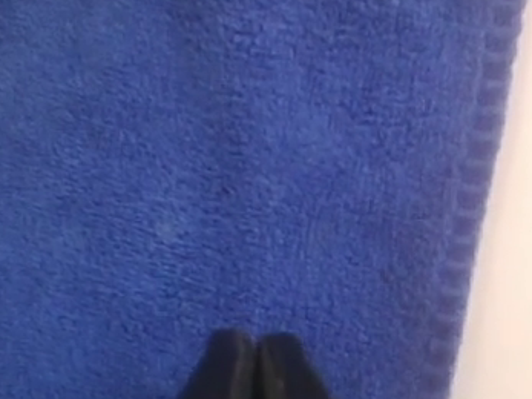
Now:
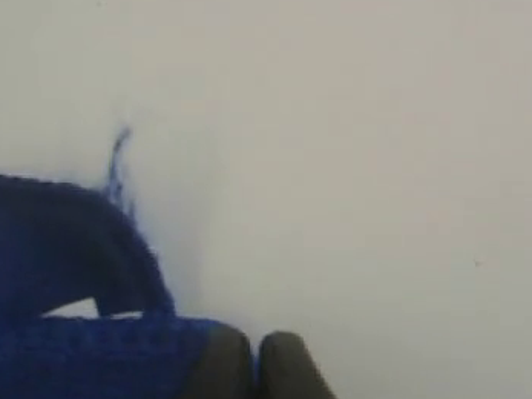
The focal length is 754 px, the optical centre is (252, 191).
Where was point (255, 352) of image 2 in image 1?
on the gripper
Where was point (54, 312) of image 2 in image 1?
out of view
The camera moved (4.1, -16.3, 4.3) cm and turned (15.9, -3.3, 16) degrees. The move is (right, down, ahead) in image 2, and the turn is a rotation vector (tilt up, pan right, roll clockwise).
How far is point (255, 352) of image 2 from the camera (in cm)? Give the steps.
Match in image 1: it moves with the camera, so can't triangulate
Depth ≈ 11.1 cm
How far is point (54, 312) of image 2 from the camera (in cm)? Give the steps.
Match in image 1: out of view, so can't triangulate
Depth ≈ 13.2 cm
